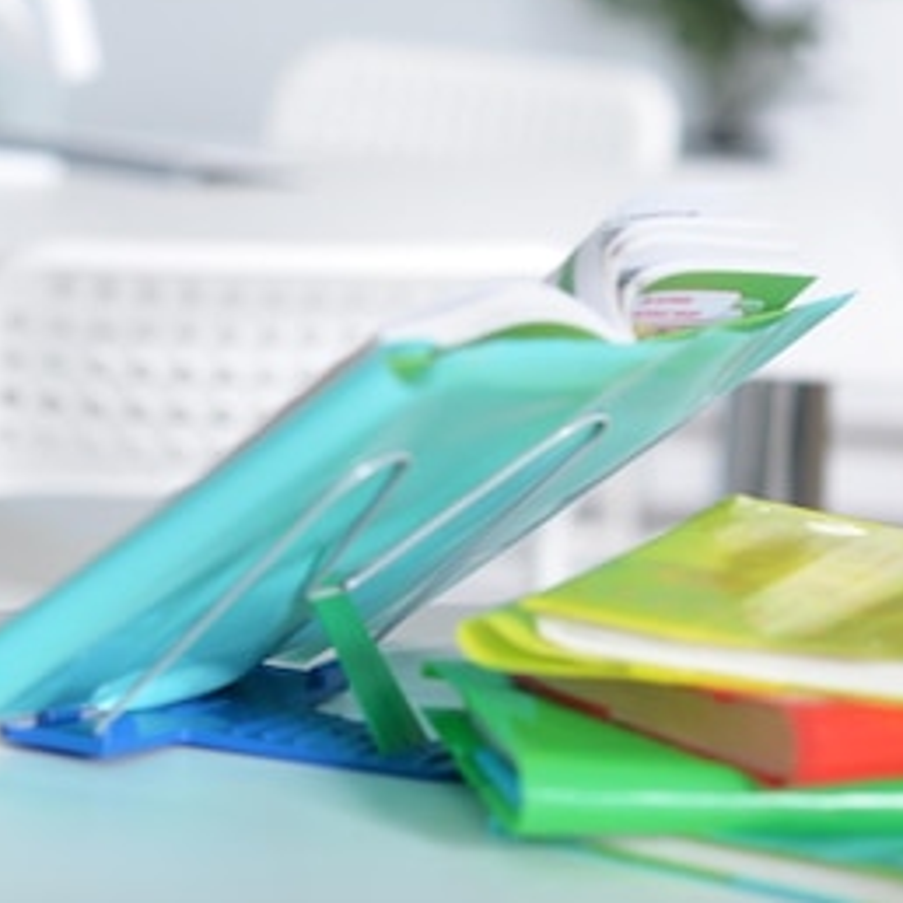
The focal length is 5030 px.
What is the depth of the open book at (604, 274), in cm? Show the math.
Edge pixels: (385, 325), (816, 282)
Physical span ≈ 13.9 cm
Apparent span = sqrt((816 - 385)^2 + (325 - 282)^2) = 433 px
Depth = focal length * physical span / apparent span = 5030 * 13.9 / 433 = 161.5 cm
